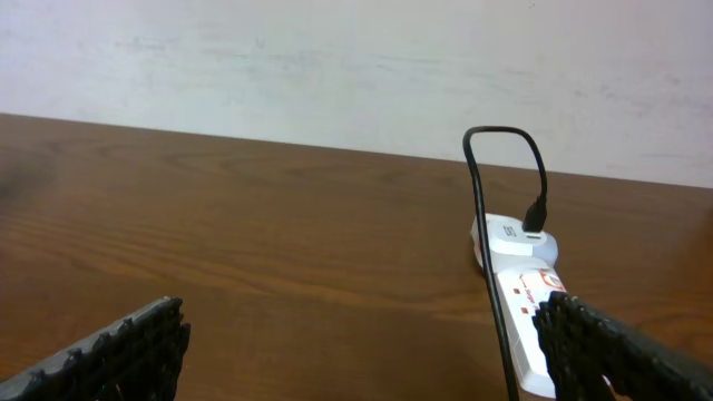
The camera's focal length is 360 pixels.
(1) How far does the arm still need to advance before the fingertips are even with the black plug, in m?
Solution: Ignoring sideways offset, the black plug is ahead of the fingertips along the approach axis by 0.223 meters.
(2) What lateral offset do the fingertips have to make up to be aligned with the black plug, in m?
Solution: The side-to-side move that centers the gripper on the black plug is 0.167 meters to the right.
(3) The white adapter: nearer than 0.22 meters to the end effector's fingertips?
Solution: nope
